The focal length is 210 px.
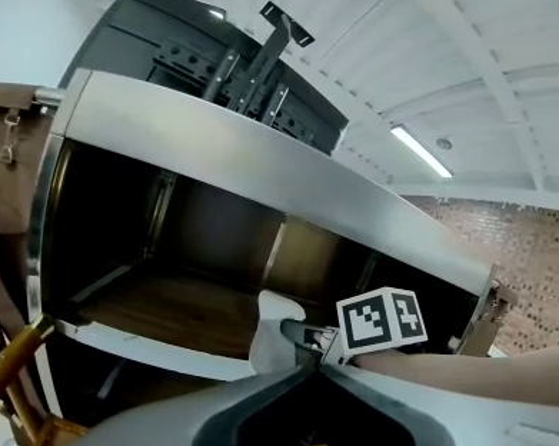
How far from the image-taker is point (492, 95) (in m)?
1.363

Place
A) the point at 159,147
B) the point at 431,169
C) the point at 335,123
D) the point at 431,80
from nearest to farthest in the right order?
the point at 159,147 → the point at 335,123 → the point at 431,80 → the point at 431,169

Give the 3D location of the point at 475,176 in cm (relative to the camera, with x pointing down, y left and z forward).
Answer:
(-90.4, -310.6, 267.7)

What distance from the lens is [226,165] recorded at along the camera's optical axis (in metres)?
0.222

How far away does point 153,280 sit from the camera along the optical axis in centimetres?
46.4

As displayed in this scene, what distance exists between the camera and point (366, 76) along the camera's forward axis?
7.428ft

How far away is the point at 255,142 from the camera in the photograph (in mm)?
221

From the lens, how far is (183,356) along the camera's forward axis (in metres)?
0.265

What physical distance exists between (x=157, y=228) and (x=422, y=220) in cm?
66.7

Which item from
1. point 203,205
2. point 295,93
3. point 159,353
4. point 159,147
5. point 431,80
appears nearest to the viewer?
point 159,147

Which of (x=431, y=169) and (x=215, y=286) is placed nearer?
(x=215, y=286)

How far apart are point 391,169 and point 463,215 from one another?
205.3 cm

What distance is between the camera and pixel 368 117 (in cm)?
306.0

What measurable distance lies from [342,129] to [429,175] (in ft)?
11.832

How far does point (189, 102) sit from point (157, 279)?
16.52 inches

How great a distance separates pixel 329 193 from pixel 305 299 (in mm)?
553

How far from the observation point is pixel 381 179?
15.490 ft

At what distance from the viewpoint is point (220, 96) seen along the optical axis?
2.345 ft

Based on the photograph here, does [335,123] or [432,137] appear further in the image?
[432,137]

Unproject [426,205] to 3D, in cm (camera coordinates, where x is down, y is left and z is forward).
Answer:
(-42.0, -268.7, 345.9)

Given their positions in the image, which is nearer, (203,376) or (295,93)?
(203,376)

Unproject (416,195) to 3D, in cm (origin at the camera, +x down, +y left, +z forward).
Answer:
(-63.9, -266.9, 376.9)

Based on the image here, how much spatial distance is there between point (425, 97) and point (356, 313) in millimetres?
2902
